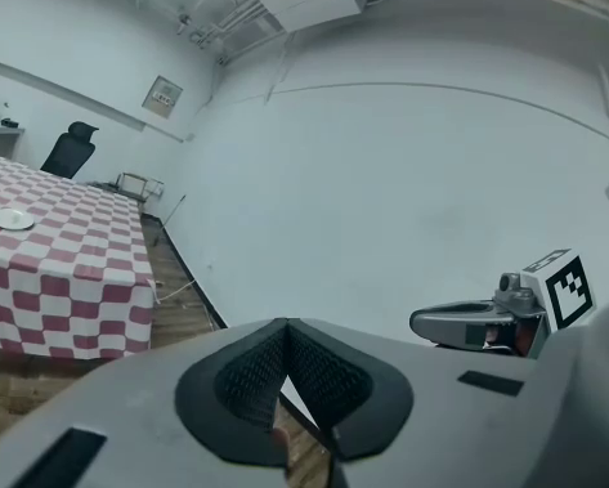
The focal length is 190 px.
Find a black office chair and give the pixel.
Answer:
[71, 148]

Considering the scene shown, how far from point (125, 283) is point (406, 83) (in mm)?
1683

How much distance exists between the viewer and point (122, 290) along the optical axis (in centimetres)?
41.9

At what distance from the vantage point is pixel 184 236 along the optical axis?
2.05 metres

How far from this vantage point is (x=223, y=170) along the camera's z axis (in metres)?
1.80

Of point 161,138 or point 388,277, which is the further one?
point 161,138

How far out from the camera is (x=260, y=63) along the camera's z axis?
72.60 inches

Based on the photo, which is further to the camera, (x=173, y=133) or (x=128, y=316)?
(x=173, y=133)

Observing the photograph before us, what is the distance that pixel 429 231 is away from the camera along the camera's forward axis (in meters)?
0.83

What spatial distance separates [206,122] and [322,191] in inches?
93.64

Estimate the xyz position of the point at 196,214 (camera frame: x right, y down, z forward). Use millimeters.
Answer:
(-1207, -318, 1965)

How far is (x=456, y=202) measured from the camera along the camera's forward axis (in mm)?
773

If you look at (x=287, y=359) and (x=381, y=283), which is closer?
(x=287, y=359)

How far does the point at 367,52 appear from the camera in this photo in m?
1.08

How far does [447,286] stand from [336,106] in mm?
1289

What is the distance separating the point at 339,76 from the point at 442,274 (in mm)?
1516

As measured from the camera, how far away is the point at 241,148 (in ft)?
5.58

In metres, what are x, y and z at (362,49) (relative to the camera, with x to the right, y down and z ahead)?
(0.510, -1.527, 1.105)
